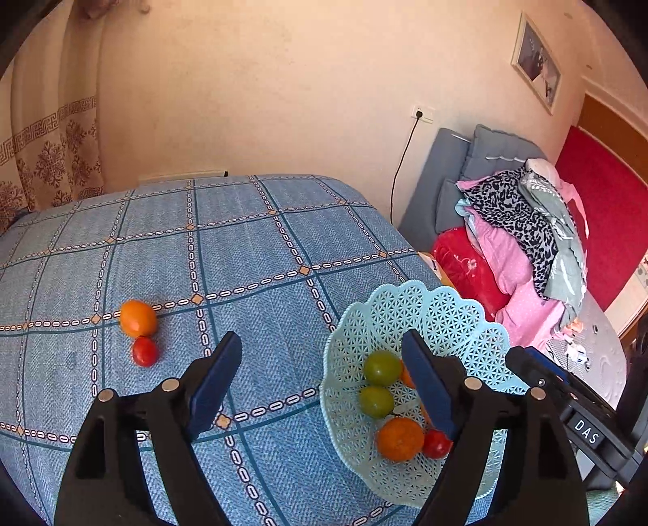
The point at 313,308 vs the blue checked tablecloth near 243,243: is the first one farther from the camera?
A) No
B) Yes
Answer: A) No
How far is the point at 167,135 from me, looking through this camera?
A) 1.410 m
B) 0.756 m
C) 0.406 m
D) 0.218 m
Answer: B) 0.756 m
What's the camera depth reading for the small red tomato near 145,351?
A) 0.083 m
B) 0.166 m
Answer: B) 0.166 m
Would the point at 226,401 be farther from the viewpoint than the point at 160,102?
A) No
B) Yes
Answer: A) No
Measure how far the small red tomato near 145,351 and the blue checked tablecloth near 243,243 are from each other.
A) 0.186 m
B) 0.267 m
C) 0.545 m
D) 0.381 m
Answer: A) 0.186 m
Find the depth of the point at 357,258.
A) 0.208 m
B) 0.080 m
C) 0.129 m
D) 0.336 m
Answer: D) 0.336 m
